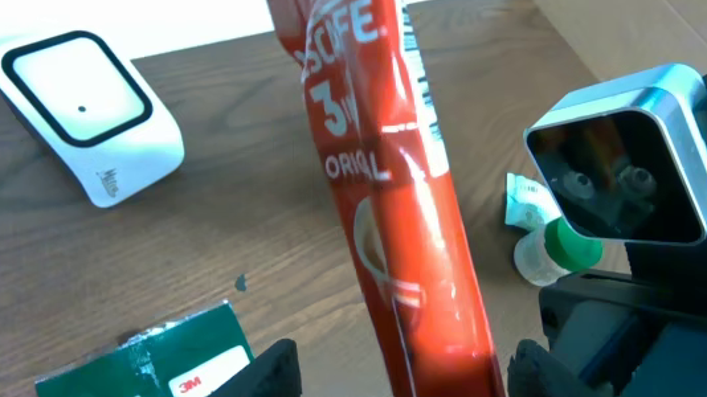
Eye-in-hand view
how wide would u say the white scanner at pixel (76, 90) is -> About 9.0 cm
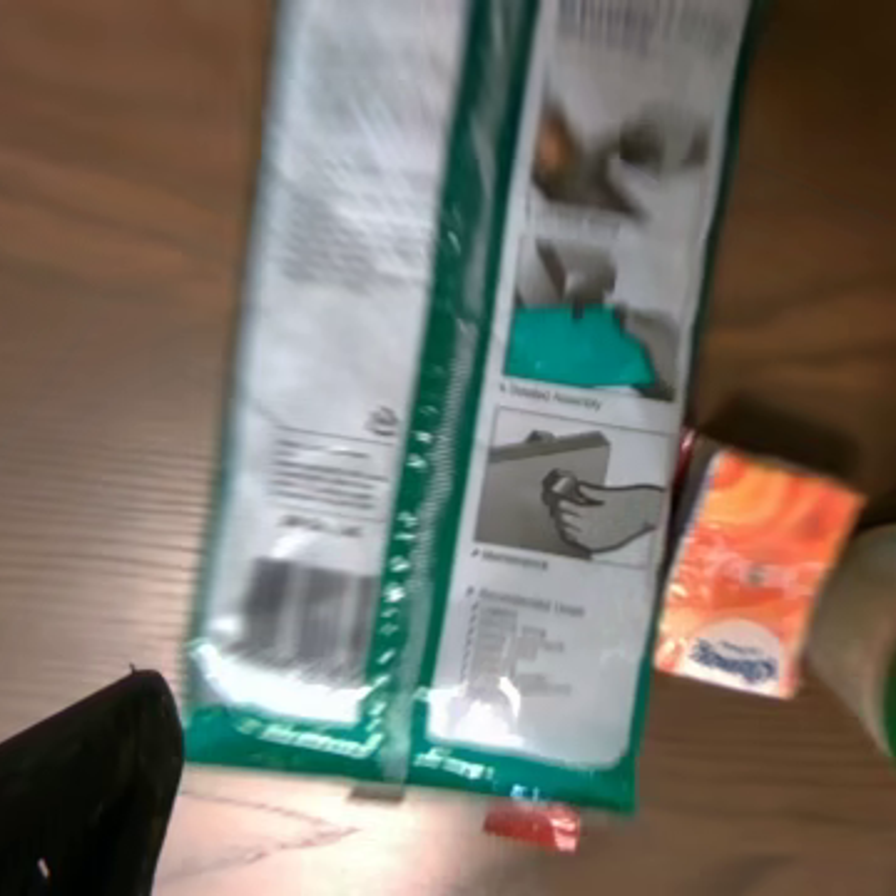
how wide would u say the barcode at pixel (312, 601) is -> About 3.7 cm
